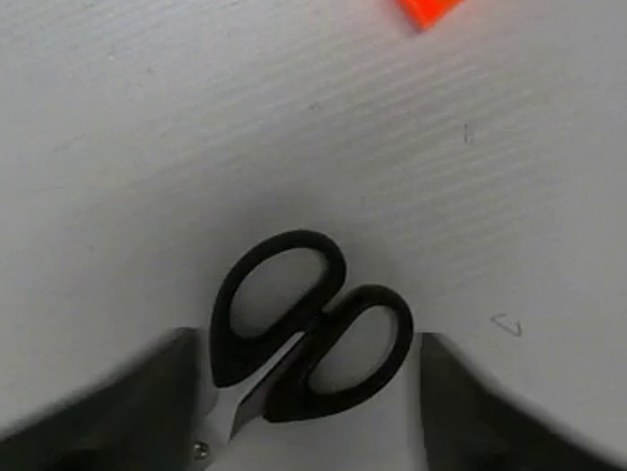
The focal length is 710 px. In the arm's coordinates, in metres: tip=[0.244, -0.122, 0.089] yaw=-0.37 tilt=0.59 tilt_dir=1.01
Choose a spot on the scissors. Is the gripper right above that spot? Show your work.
Scissors: pixel (270, 364)
Spot straight below the gripper: (285, 246)
Gap right in the picture: about -0.006 m
Gap up in the picture: about -0.041 m
Picture right, in the arm's axes = (cos(yaw), sin(yaw)) = (cos(-0.37), sin(-0.37)) = (0.932, -0.362)
Picture up, in the arm's axes = (-sin(yaw), cos(yaw)) = (0.362, 0.932)
Move = gap right * picture right + gap up * picture up = -0.006 * (0.932, -0.362) + (-0.041) * (0.362, 0.932) = (-0.020, -0.036) m
New position = tip + move = (0.244, -0.122) + (-0.020, -0.036) = (0.224, -0.158) m
Distance to move = sqrt((-0.020)^2 + (-0.036)^2) = 0.041 m
Lined up (within 0.02 m)? 0.041 >= 0.02, so no
